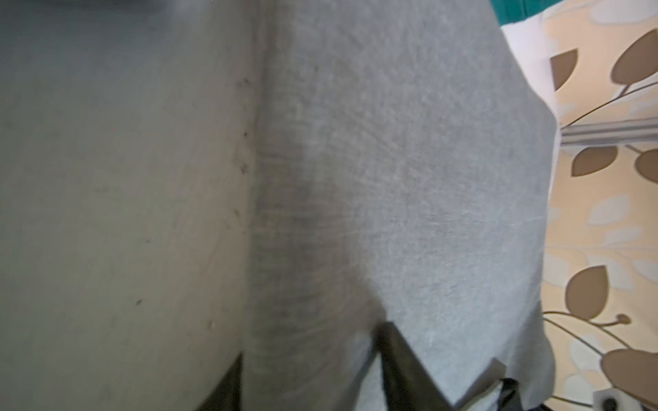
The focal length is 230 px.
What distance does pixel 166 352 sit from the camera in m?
0.074

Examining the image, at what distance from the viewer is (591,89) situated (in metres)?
0.441

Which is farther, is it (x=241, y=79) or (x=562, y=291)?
(x=562, y=291)

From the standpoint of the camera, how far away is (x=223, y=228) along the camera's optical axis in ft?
0.265

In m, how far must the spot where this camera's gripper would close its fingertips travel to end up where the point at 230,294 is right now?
0.042

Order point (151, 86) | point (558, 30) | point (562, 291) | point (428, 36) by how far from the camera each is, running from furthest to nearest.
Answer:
point (562, 291) > point (558, 30) > point (428, 36) > point (151, 86)

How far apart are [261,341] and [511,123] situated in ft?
0.688

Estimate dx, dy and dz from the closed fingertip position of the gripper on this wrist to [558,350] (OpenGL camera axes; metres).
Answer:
(0.476, -0.232, -0.378)

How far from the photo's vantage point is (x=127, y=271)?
2.60 inches

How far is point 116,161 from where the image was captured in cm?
6.2

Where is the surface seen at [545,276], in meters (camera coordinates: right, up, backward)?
(0.494, -0.153, -0.521)

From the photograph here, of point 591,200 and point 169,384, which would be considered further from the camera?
point 591,200

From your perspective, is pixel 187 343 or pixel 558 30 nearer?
pixel 187 343

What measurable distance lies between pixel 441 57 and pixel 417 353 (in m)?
0.131

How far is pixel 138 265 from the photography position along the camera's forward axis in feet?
0.221

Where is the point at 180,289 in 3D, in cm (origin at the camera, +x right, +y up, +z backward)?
(-4.8, -2.6, -7.5)

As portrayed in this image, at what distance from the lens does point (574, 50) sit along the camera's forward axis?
1.274 ft

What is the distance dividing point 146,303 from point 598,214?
2.506 feet

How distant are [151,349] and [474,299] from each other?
168mm

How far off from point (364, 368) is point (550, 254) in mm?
652

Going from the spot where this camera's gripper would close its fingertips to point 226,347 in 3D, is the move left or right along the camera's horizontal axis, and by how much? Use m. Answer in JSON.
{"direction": "left", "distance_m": 0.038}

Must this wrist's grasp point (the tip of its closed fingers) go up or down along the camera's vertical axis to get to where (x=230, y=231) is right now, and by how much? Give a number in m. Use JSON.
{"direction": "up", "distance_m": 0.042}

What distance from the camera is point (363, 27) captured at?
67mm

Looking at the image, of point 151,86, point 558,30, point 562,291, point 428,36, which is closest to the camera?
point 151,86

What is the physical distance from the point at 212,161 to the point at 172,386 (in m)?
0.072

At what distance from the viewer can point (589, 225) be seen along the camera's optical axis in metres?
0.496

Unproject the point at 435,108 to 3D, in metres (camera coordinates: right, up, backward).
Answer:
(0.045, 0.038, -0.096)
